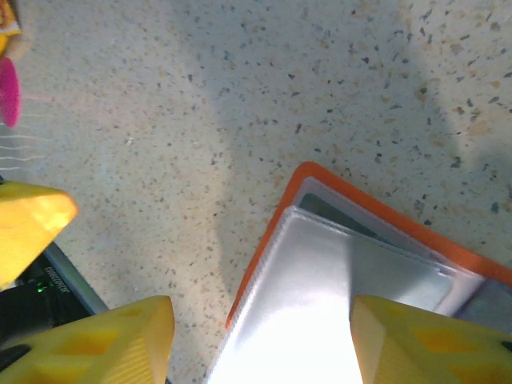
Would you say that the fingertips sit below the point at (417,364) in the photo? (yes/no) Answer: no
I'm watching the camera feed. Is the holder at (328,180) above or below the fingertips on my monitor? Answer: above
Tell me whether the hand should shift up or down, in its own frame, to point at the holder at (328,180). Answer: up
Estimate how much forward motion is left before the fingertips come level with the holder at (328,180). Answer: 4.5 cm
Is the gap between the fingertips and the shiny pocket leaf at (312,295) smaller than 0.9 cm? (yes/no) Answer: no
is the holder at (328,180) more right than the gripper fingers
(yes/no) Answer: yes
